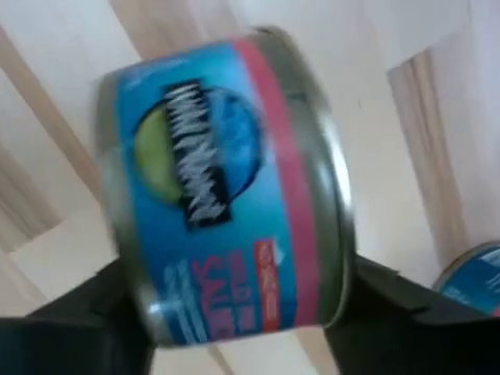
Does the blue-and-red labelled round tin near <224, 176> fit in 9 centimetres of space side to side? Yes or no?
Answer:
yes
